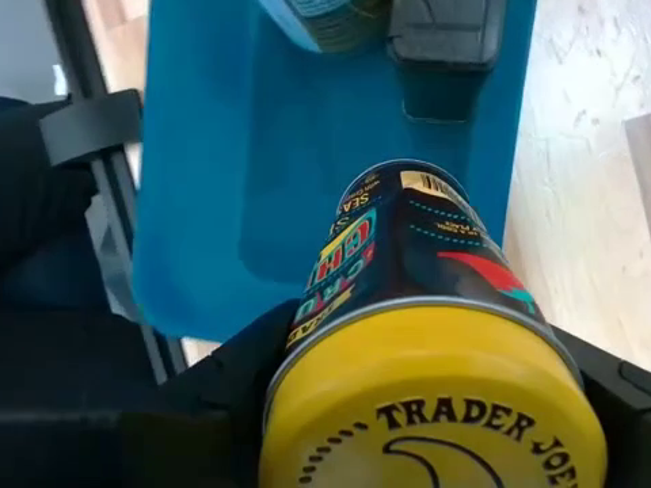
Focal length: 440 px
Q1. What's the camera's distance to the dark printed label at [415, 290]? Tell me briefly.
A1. Roughly 66 millimeters.

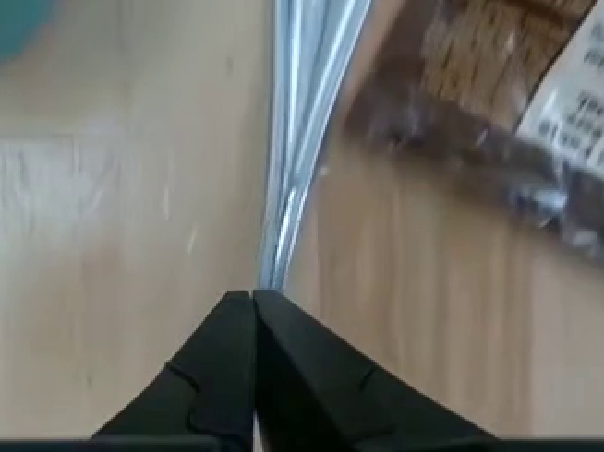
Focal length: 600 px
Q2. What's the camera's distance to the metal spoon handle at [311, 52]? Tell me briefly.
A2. Roughly 131 millimeters.

